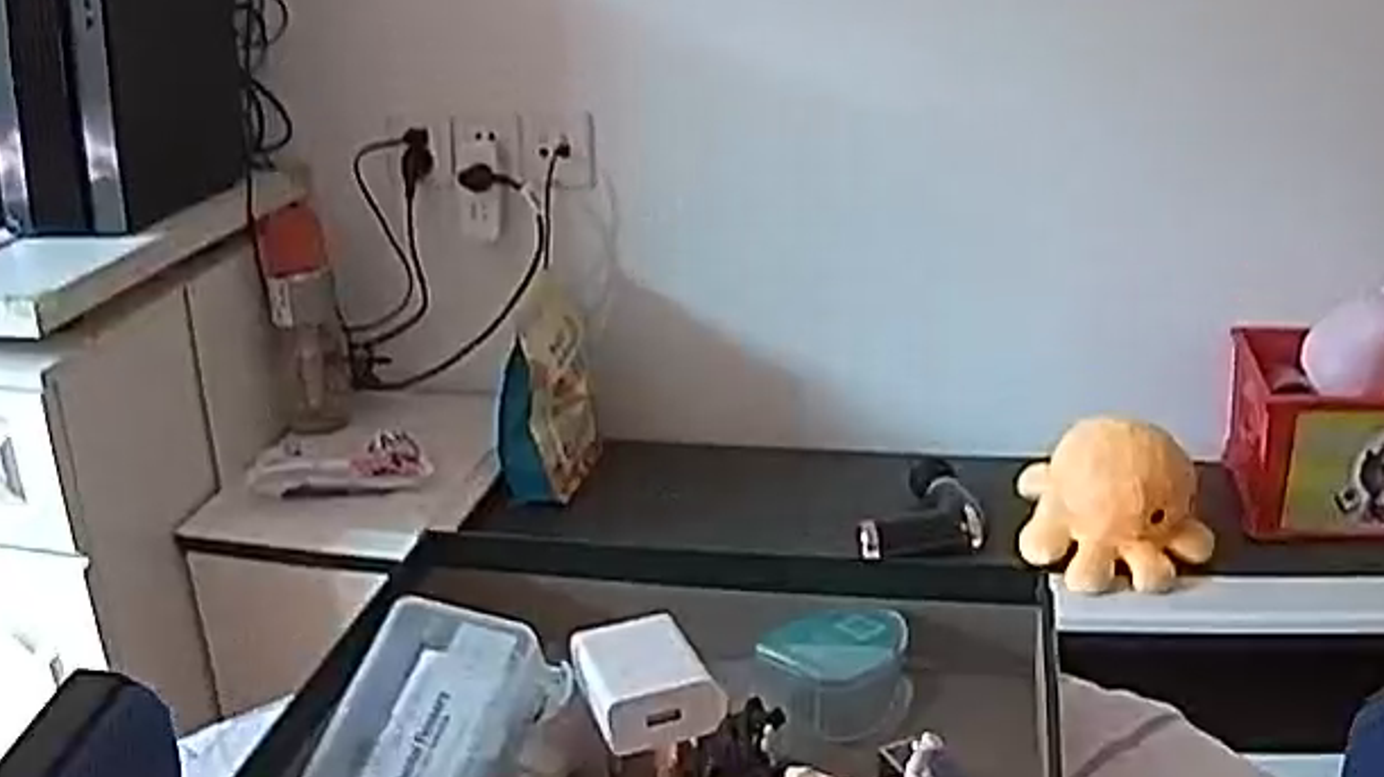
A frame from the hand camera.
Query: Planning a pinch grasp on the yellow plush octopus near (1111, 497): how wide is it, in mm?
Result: 154 mm
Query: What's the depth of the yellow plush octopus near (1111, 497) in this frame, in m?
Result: 1.275 m
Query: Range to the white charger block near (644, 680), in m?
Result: 0.460 m
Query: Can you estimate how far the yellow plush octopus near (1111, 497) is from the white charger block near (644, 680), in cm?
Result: 89.9 cm
